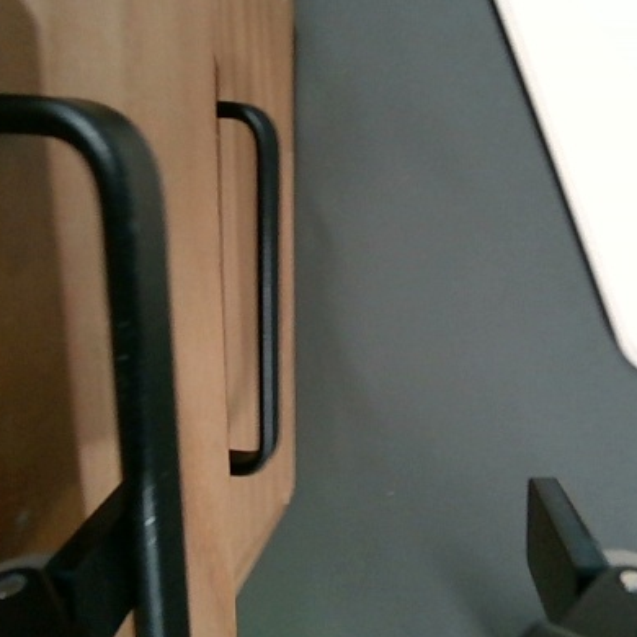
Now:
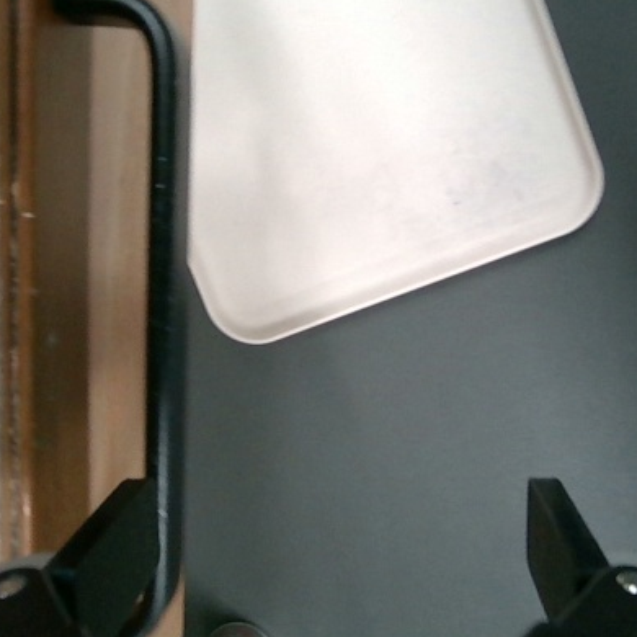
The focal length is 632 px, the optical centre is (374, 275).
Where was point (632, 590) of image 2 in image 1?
on the gripper
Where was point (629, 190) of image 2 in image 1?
out of view
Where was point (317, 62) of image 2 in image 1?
out of view
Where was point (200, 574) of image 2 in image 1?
hidden
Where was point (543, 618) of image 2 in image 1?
on the gripper
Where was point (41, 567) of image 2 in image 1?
on the gripper
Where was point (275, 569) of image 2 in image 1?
out of view
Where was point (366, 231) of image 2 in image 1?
out of view
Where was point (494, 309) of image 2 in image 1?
out of view
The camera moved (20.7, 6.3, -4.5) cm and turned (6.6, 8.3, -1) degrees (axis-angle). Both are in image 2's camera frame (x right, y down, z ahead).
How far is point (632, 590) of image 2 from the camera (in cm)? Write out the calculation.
Same point in image 1: it moves with the camera, so can't triangulate
Depth ≈ 9.3 cm
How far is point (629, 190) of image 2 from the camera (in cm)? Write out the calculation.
Same point in image 1: out of view, so can't triangulate
Depth ≈ 41.0 cm
